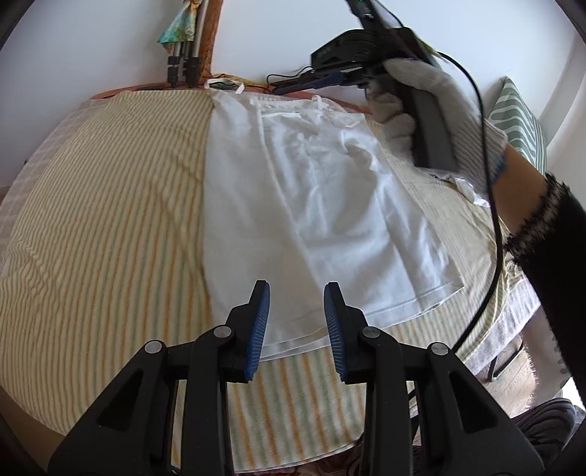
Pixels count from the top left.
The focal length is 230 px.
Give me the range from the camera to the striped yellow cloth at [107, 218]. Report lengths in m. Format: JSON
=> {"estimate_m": 0.173}
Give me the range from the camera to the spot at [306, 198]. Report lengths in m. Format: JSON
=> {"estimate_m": 0.246}
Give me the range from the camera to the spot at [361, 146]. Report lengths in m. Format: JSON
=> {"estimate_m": 0.339}
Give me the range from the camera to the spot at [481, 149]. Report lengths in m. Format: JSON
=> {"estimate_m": 0.131}
